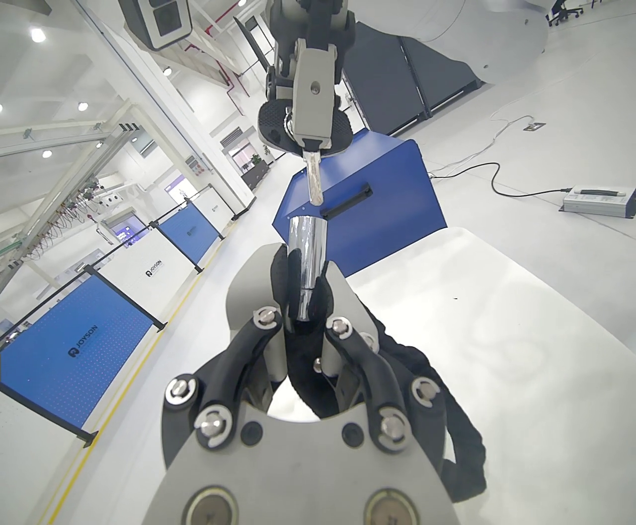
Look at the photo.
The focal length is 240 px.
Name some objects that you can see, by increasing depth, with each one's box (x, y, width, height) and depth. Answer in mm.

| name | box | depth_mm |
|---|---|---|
| blue metal box | [273, 129, 173, 147] | 604 |
| blue partition panel | [0, 277, 152, 150] | 2192 |
| dark gray panel | [402, 38, 76, 71] | 3264 |
| dark gray panel | [344, 22, 81, 112] | 3344 |
| white partition panel | [100, 230, 94, 92] | 3554 |
| blue partition panel | [159, 203, 60, 60] | 4751 |
| white partition panel | [194, 190, 39, 43] | 5930 |

